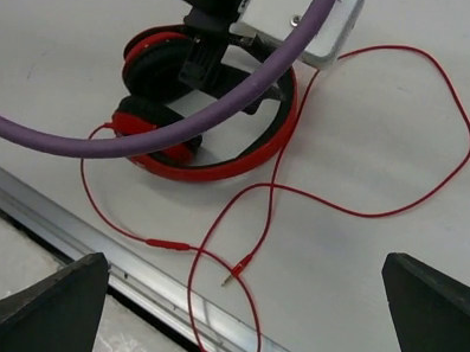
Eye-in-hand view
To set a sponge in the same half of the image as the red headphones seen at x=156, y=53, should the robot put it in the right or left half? left
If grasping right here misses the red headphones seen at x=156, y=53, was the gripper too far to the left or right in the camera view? right
